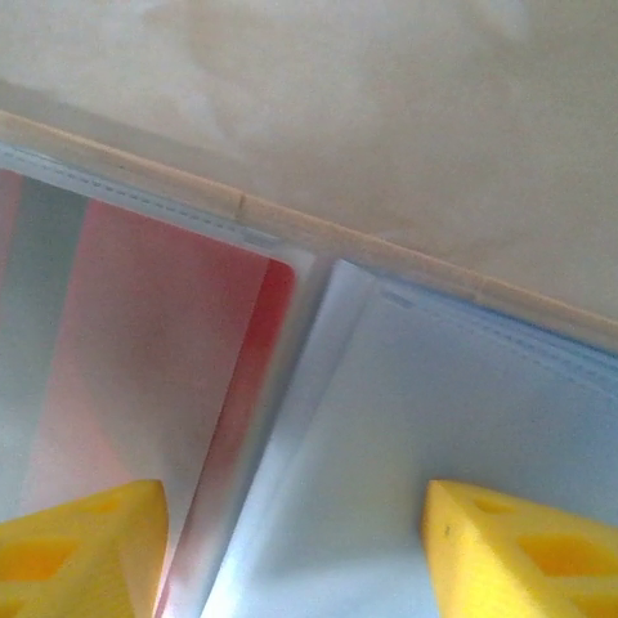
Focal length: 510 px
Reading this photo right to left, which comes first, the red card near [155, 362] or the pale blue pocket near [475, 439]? the pale blue pocket
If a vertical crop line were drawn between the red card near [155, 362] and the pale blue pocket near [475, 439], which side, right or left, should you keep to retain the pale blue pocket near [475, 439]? right
